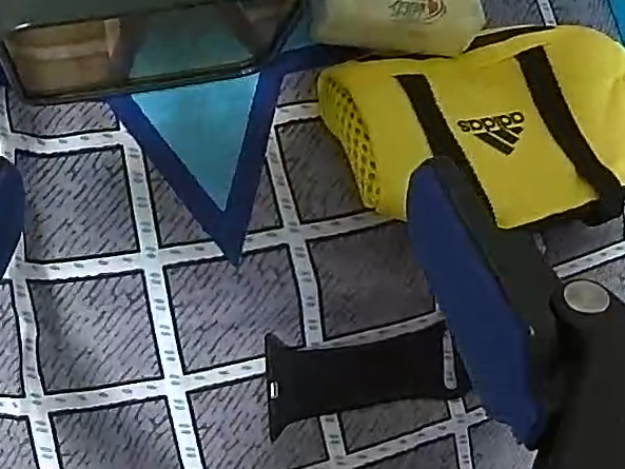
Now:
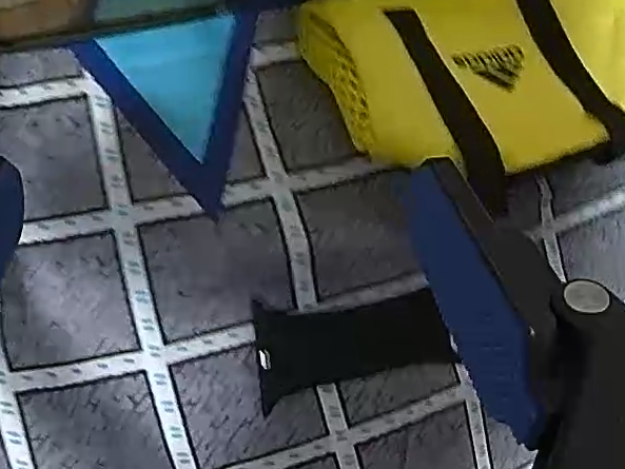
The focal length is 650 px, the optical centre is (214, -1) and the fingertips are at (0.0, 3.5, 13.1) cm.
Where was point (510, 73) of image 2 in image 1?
[510, 136]
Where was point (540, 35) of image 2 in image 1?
[541, 100]
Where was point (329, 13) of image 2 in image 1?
[346, 77]
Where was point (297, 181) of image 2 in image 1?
[310, 231]
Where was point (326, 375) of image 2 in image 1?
[329, 406]
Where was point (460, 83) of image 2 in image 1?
[462, 146]
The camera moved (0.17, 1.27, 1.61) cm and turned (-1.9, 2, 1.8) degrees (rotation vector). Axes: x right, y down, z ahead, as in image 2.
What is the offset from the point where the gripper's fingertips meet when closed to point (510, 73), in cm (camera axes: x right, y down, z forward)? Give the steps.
Same point in image 1: (510, 136)
Lens distortion: too large to triangulate
Depth: about 17.5 cm
Right of the camera: about 8.7 cm
Down from the camera: about 2.1 cm
Offset = (right, down, depth) - fingertips = (8.7, 2.1, 17.5) - (0.0, 3.5, 13.1) = (8.7, -1.4, 4.4) cm
Between the fingers? no
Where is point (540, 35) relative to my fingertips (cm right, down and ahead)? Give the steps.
Same point in image 1: (541, 100)
Lens distortion: too large to triangulate
Depth: about 18.4 cm
Right of the camera: about 10.1 cm
Down from the camera: about 1.1 cm
Offset = (right, down, depth) - fingertips = (10.1, 1.1, 18.4) - (0.0, 3.5, 13.1) = (10.1, -2.4, 5.3) cm
Between the fingers? no
